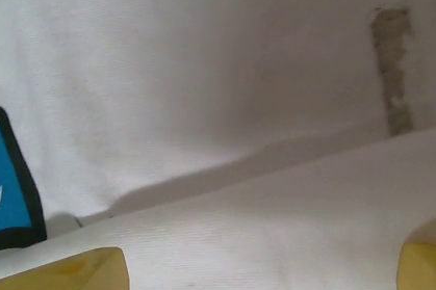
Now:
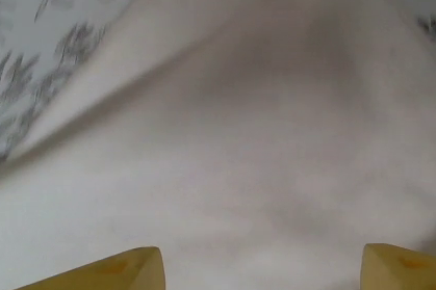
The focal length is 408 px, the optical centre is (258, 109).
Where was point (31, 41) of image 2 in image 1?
out of view
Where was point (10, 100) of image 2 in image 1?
out of view
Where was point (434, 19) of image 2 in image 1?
out of view
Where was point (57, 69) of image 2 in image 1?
out of view
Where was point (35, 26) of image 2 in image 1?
out of view
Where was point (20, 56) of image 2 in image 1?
out of view
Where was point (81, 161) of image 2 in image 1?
out of view
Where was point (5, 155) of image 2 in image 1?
out of view
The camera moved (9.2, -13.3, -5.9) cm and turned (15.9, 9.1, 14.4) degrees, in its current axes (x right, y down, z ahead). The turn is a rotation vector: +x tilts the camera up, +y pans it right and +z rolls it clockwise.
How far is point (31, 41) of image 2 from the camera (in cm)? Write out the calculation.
In image 1: out of view, so can't triangulate
Depth by eye ≈ 16.8 cm
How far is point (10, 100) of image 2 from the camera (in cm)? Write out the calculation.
In image 1: out of view, so can't triangulate
Depth by eye ≈ 17.0 cm
